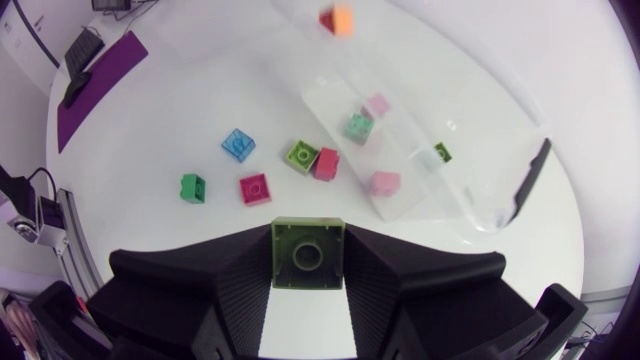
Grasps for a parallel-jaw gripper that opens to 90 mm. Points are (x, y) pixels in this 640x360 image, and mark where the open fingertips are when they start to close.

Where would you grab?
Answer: [[236, 198], [278, 186]]

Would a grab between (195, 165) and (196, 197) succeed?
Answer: No

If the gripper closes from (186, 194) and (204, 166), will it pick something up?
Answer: No

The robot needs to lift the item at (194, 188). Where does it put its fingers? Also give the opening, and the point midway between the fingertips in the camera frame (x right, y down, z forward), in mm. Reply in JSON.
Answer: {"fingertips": [[175, 195], [217, 189]], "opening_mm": 63, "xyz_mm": [-151, 32, 270]}

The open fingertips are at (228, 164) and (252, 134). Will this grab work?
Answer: Yes

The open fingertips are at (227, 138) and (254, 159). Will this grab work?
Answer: Yes

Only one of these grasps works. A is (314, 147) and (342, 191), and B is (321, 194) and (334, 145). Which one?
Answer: B

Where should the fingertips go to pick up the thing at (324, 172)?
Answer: [[304, 160], [349, 176]]

